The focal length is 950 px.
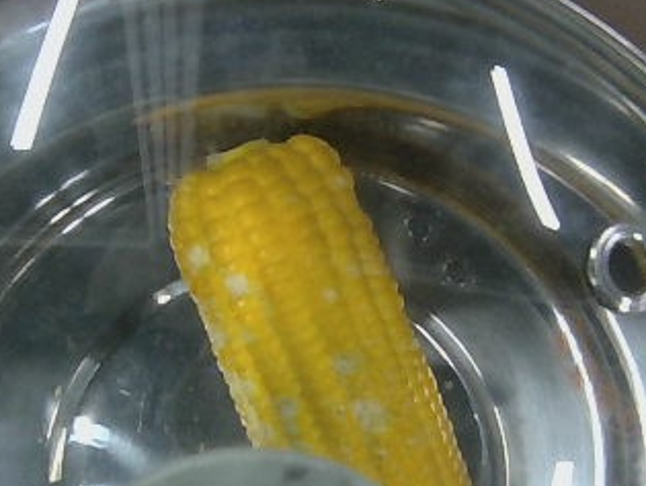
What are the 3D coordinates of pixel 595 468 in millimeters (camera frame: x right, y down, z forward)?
(75, 62, 263)

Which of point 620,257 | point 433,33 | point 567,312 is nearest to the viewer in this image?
point 433,33

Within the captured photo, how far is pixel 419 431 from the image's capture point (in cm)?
22.7

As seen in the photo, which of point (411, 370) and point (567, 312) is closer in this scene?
point (411, 370)

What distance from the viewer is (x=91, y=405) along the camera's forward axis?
0.881ft

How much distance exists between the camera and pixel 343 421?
21.9 centimetres

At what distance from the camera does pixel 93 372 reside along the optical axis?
0.267 meters

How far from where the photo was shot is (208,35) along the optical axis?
7.51 inches

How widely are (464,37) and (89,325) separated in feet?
0.428

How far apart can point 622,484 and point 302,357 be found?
0.328 feet

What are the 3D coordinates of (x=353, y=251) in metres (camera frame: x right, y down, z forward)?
(0.007, 0.002, 0.223)

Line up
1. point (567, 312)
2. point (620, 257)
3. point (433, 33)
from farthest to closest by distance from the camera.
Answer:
point (567, 312) → point (620, 257) → point (433, 33)

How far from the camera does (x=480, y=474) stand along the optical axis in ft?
0.901

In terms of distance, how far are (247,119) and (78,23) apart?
4.2cm

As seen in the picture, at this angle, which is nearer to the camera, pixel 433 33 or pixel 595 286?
pixel 433 33

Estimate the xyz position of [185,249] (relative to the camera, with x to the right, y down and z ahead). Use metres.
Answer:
(-0.032, 0.001, 0.224)

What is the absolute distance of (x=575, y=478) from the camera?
10.47 inches

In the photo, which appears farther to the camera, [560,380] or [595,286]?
[560,380]

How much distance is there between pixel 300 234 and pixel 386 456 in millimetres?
55

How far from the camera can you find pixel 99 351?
26.6cm

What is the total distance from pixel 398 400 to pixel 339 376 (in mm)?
16

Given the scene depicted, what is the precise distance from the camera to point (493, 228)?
9.58 inches

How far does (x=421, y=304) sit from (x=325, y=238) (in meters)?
0.063
